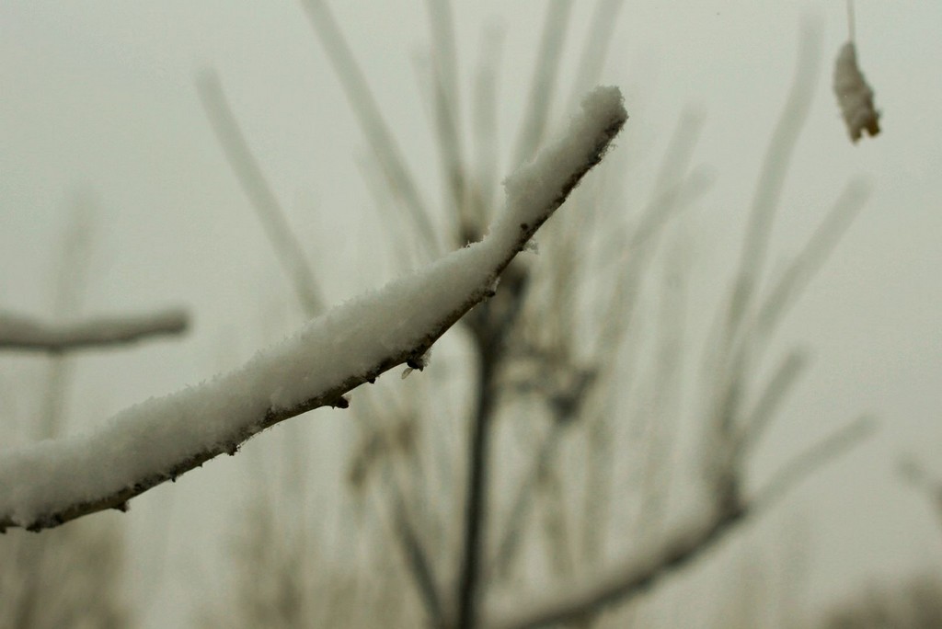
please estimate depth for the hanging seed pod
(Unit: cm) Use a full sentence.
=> Along the camera's viewing axis, the hanging seed pod is 42.4 cm out.
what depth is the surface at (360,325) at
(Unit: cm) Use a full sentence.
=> The distance between the lens and the surface at (360,325) is 34.6 cm.
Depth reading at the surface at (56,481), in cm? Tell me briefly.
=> The surface at (56,481) is at a depth of 36.6 cm.
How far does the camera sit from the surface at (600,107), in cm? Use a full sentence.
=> From where the picture was taken, the surface at (600,107) is about 33.2 cm away.
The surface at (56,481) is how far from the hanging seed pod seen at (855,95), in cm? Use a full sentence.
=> As the crow flies, the hanging seed pod seen at (855,95) to the surface at (56,481) is 29.7 cm.
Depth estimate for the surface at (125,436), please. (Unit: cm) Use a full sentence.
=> Relative to the camera, the surface at (125,436) sits at a depth of 36.2 cm.
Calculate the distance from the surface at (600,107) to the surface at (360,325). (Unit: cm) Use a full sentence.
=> The distance from the surface at (600,107) to the surface at (360,325) is 9.2 cm.
